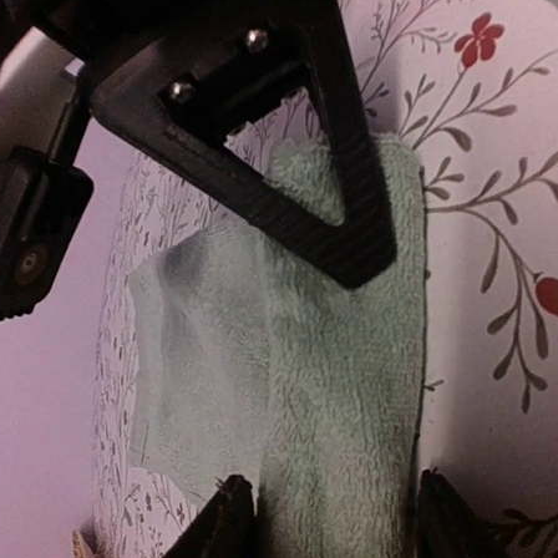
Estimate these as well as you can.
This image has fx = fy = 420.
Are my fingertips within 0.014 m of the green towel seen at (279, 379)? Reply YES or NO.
NO
